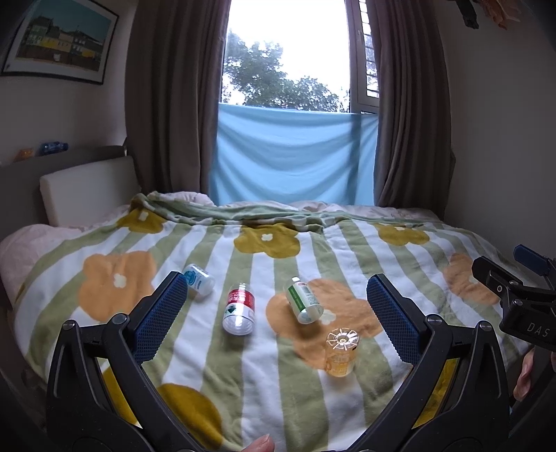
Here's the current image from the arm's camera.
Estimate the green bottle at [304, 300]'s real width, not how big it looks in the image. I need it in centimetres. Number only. 5.8
